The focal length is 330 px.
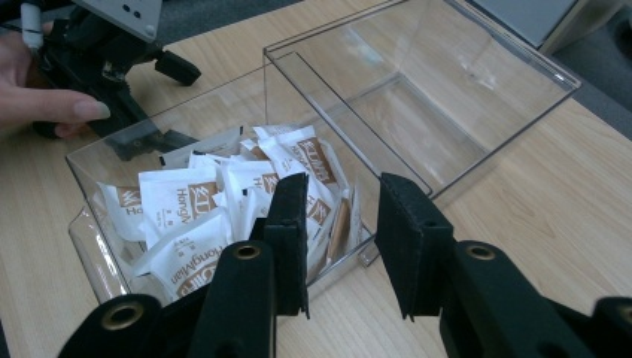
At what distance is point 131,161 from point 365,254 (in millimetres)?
189

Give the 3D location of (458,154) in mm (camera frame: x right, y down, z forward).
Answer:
(150, -26, 340)

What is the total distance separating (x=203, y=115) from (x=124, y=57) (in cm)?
8.0

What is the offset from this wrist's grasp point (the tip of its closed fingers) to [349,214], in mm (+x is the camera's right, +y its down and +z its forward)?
(15, 18, 111)

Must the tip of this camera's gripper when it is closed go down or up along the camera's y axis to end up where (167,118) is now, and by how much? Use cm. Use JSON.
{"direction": "up", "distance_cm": 4.7}

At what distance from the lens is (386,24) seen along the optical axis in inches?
11.99

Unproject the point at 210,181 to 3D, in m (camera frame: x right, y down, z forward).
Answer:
(-0.074, 0.002, 0.229)

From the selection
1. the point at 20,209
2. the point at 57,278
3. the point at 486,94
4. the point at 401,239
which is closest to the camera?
the point at 401,239

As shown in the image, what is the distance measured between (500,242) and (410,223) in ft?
0.88

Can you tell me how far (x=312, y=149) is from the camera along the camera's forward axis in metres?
0.26

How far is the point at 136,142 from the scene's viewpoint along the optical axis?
8.60 inches

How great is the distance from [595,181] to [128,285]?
17.04 inches

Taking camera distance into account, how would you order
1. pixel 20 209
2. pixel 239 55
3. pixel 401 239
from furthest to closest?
pixel 239 55 → pixel 20 209 → pixel 401 239

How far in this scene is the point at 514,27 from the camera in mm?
1364

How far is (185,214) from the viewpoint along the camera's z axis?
212mm

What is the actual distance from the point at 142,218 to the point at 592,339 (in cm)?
22.5

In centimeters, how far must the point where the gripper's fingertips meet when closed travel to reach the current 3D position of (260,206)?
9.9

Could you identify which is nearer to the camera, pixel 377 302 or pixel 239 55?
pixel 377 302

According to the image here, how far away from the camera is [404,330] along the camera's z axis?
250 mm

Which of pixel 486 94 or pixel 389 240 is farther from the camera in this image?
pixel 486 94

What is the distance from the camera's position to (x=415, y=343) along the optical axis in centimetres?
24.6

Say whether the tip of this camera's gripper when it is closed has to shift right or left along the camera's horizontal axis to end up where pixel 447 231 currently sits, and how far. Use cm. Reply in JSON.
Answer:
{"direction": "right", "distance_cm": 2.1}

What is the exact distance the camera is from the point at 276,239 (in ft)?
0.24

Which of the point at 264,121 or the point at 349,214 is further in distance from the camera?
the point at 264,121

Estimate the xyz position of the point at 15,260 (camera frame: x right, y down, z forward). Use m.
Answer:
(-0.232, 0.063, 0.249)

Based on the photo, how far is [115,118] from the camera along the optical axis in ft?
0.80

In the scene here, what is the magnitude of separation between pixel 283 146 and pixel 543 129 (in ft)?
1.02
